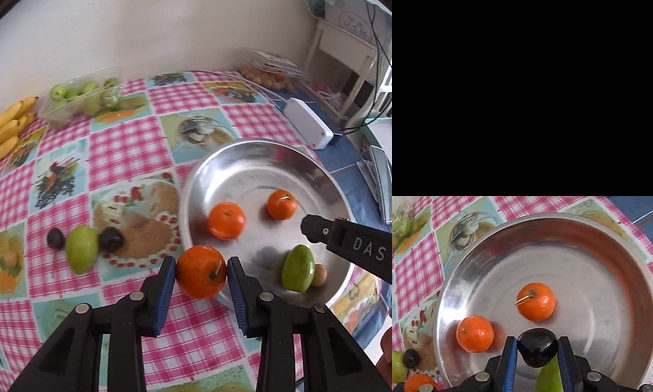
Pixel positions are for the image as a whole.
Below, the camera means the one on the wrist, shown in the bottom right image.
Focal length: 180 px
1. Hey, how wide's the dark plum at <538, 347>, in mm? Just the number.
27
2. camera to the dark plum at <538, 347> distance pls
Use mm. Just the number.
116
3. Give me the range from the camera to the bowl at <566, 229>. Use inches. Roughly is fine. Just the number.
7
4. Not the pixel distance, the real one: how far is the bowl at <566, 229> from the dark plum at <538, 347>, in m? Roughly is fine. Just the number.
0.13
